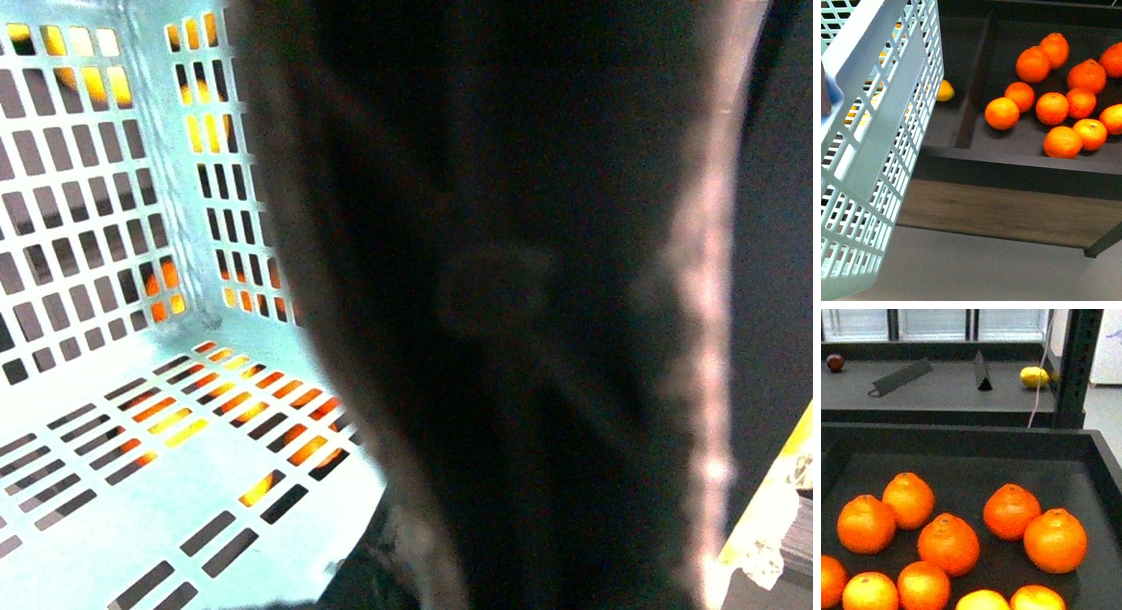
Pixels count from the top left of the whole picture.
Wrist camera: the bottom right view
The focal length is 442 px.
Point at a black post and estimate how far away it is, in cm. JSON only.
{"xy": [1080, 337], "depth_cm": 94.6}
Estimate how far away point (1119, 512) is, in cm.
77.7
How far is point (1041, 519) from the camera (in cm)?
69.6
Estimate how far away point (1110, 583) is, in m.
0.674
